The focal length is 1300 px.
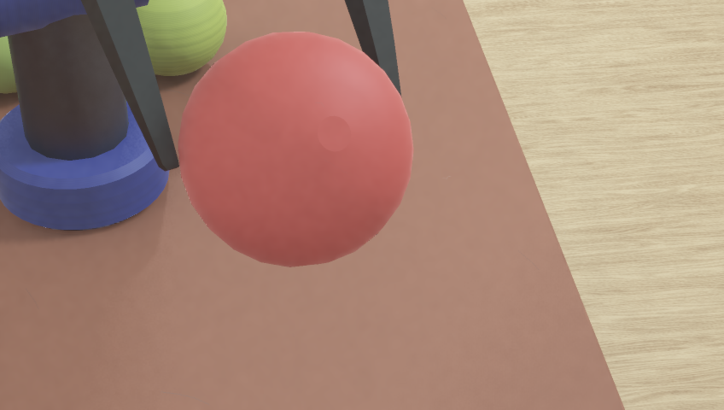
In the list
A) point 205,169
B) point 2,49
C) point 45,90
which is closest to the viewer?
point 205,169

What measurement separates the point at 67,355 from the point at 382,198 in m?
0.299

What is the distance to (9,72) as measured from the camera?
753 mm

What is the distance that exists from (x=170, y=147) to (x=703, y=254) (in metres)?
1.473

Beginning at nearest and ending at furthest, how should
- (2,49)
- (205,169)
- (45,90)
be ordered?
1. (205,169)
2. (45,90)
3. (2,49)

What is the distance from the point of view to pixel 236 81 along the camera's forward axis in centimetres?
36.0

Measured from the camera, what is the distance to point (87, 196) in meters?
0.672

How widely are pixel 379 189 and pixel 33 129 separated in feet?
1.175

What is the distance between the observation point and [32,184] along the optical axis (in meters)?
0.670

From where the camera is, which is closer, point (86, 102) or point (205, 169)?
point (205, 169)

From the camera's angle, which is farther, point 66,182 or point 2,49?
point 2,49

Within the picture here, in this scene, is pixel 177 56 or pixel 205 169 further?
pixel 177 56

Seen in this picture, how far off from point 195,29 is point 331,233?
1.415 ft

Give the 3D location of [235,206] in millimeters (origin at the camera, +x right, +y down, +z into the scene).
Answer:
(-35, 0, 360)

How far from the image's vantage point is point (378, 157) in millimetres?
363

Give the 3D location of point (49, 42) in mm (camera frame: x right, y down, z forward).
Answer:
(-153, -80, 635)

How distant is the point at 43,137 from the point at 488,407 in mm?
269

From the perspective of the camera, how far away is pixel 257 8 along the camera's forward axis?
875mm

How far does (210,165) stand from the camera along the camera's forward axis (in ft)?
1.181

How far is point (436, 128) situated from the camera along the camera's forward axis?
0.770m

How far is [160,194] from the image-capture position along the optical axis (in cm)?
71.6

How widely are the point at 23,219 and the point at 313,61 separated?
0.370m

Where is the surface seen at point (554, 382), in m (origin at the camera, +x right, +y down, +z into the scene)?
(0.091, 0.083, 0.611)
